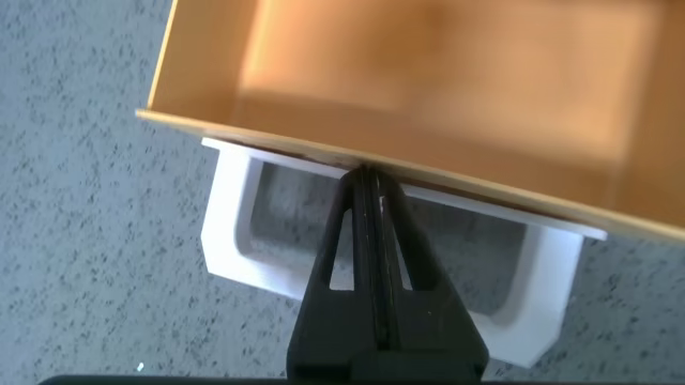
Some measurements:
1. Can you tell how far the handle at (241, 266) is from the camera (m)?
0.152 metres
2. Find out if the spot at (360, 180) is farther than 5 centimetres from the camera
yes
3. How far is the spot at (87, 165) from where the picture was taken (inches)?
8.1 inches
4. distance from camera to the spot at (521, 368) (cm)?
16.5 centimetres
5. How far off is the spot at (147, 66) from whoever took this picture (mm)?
202 millimetres
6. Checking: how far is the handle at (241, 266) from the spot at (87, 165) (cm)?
13.1 centimetres
